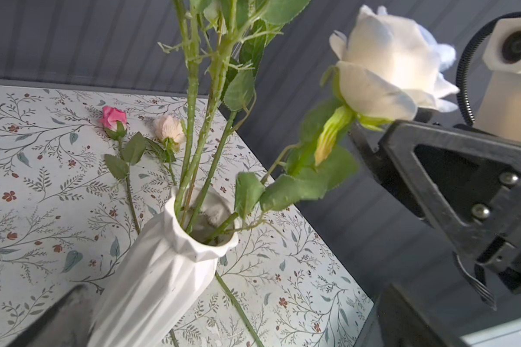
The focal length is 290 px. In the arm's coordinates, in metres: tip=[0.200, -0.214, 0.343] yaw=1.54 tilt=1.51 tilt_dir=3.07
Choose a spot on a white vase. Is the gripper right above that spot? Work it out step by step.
White vase: pixel (161, 278)
Where the gripper would land: below the image
Offset right in the image: about 0.013 m
Offset up in the image: about 0.096 m
Image right, in the arm's axes = (cos(yaw), sin(yaw)) = (cos(1.54), sin(1.54)) = (0.031, 1.000)
Image up, in the arm's axes = (-sin(yaw), cos(yaw)) = (-1.000, 0.031)
Move = offset right * image right + offset up * image up = 0.013 * (0.031, 1.000) + 0.096 * (-1.000, 0.031) = (-0.096, 0.016) m
Target = tip + move = (0.200, -0.214) + (-0.096, 0.016) = (0.104, -0.198) m
Distance to move = sqrt((-0.096)^2 + 0.016^2) = 0.097 m
Lined up (within 0.02 m)? 0.097 >= 0.02, so no
